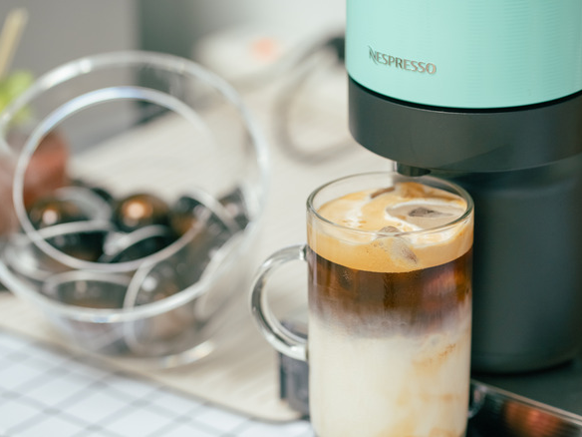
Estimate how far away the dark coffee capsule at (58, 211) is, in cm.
110.8
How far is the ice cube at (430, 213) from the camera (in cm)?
90.7
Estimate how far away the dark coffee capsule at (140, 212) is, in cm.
110.5
